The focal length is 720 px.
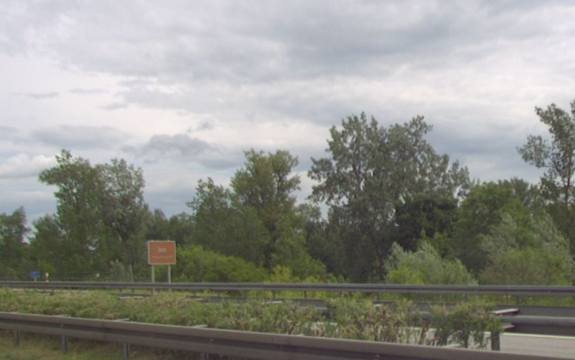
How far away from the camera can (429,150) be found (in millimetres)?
70237

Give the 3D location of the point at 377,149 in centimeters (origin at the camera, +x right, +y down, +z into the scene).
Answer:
(880, -286, 6908)

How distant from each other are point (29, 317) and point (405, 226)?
172 feet

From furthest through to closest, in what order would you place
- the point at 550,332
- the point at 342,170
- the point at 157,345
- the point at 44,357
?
the point at 342,170
the point at 44,357
the point at 157,345
the point at 550,332

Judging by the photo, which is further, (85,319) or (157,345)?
(85,319)

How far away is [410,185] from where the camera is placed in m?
65.9

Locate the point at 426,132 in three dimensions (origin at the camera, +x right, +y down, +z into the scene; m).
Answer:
(14.22, -4.66, 72.79)

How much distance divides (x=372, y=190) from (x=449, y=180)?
23.7 ft

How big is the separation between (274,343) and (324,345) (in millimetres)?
820

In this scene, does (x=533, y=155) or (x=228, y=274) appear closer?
(x=228, y=274)

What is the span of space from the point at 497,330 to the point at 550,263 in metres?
23.8

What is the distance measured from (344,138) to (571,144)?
2140 centimetres

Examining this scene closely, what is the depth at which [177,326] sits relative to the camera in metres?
9.86

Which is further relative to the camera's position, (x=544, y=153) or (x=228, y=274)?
(x=544, y=153)

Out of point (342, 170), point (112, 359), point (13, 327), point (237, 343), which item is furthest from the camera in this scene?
point (342, 170)

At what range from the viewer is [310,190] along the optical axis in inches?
2839

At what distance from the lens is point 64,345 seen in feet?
42.6

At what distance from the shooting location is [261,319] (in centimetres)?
964

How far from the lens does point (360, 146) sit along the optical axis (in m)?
69.1

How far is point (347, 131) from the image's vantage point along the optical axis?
68.5 metres

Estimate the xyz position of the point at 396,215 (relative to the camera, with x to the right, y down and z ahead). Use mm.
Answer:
(9741, 3081, 62947)

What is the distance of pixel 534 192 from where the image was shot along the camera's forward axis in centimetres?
6392

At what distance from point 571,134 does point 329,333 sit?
196 ft
